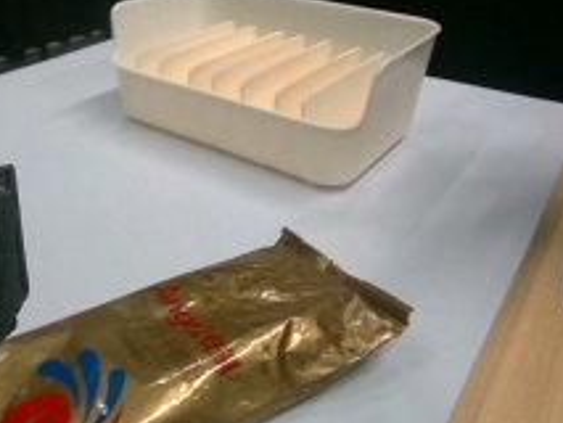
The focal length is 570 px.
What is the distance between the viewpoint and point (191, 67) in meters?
0.435

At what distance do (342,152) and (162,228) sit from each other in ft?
0.406

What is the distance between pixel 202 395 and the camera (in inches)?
8.62

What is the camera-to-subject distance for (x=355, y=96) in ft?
1.366

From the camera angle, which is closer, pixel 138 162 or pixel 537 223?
pixel 537 223

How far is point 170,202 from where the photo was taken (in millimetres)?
370

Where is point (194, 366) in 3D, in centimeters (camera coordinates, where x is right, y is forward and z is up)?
(-3.4, 22.4, -6.0)

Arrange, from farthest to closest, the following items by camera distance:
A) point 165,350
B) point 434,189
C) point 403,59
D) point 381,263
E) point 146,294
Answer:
point 434,189, point 403,59, point 381,263, point 146,294, point 165,350

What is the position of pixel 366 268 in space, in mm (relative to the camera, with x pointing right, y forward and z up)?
(46, 326, -31)

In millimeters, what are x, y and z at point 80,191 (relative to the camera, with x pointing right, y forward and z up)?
(-134, 374, 13)

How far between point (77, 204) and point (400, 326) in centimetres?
21.6

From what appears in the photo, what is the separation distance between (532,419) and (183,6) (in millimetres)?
405

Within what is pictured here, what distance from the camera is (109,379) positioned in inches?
8.42

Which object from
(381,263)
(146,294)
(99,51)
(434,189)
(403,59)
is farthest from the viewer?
(99,51)

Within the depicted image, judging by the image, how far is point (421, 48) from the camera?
0.393 meters

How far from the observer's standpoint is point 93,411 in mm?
204

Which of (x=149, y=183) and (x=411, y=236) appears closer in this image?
(x=411, y=236)

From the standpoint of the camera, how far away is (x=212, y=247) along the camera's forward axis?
1.096ft

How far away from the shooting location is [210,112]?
0.404 metres

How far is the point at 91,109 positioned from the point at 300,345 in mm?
331

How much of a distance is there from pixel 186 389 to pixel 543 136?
1.285 feet

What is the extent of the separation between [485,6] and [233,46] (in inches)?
16.17

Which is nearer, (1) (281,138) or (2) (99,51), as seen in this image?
(1) (281,138)
